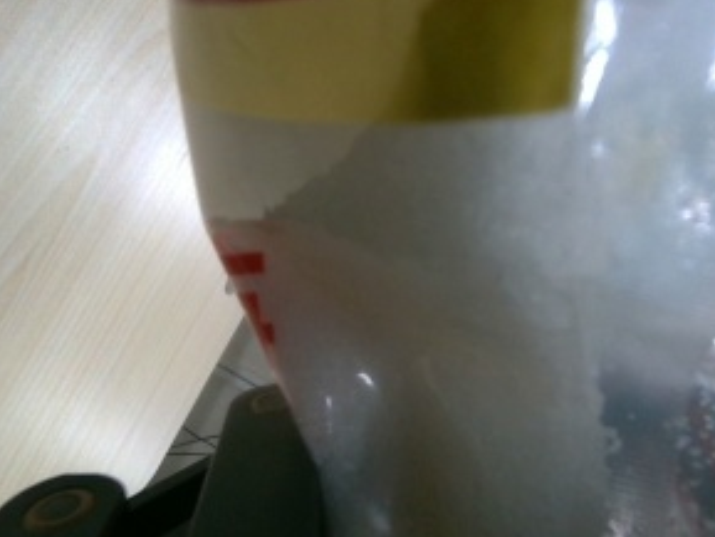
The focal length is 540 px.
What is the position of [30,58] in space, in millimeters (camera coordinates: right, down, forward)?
(-112, -72, 196)

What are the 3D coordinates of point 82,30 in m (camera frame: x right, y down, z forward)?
(-0.101, -0.088, 0.209)

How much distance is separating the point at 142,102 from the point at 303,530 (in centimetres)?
24.8

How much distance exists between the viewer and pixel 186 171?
0.33 metres

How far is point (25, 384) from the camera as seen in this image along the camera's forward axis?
291 millimetres

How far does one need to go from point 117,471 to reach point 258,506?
0.48 meters

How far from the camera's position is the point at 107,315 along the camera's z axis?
329 mm

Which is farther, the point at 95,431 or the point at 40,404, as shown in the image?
the point at 95,431

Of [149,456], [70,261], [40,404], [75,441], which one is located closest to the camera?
[70,261]

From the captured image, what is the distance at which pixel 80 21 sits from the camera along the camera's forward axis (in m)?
0.21

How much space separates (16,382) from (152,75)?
16.7cm

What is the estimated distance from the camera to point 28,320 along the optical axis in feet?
0.87

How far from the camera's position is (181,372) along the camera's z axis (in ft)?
1.63

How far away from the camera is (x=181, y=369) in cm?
49.4

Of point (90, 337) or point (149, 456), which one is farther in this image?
point (149, 456)

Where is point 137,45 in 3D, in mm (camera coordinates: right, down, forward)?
(-93, -95, 239)

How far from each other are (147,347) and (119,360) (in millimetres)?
28

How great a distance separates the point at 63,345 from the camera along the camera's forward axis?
303mm

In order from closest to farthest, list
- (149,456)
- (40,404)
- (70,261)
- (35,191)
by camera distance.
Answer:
(35,191), (70,261), (40,404), (149,456)

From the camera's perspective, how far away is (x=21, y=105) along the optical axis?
0.662 ft

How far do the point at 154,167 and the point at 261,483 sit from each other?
0.26m
